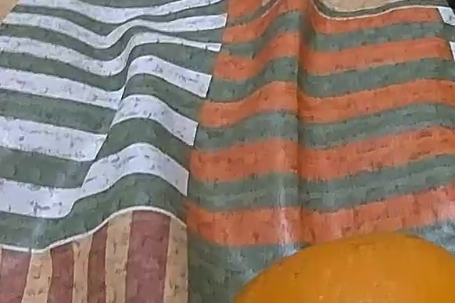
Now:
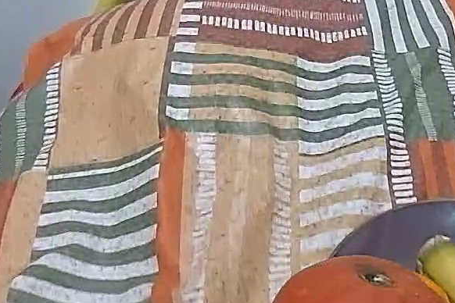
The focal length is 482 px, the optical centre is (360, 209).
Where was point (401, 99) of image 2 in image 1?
out of view
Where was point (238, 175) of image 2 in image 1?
out of view
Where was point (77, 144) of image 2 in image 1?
out of view
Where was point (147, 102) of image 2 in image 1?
out of view
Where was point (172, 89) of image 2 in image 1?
out of view
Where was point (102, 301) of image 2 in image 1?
out of view
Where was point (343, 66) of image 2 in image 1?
out of view
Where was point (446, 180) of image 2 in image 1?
out of view
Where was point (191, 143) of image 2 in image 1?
out of view
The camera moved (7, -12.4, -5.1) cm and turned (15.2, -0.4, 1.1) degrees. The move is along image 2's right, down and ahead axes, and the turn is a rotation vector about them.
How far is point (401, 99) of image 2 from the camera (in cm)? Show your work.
Same point in image 1: out of view, so can't triangulate
Depth by eye ~ 42.4 cm
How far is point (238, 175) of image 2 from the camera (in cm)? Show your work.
Same point in image 1: out of view, so can't triangulate
Depth by eye ~ 36.7 cm
